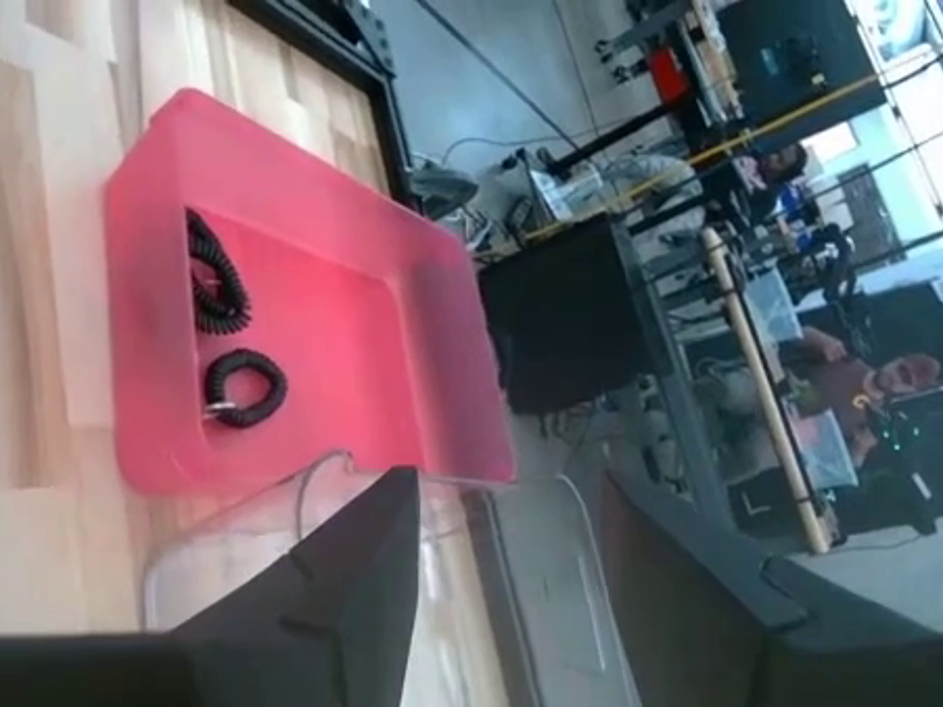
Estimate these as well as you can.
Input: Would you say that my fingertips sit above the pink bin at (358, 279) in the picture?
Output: No.
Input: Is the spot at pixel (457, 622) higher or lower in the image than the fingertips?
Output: In the image, the spot at pixel (457, 622) appears lower than the fingertips.
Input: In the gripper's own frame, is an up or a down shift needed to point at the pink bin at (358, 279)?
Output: You'd move down.
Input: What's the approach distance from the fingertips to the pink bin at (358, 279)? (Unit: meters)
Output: 0.394 m.
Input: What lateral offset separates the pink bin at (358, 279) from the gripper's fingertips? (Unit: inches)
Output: Just about 3.1 in left.
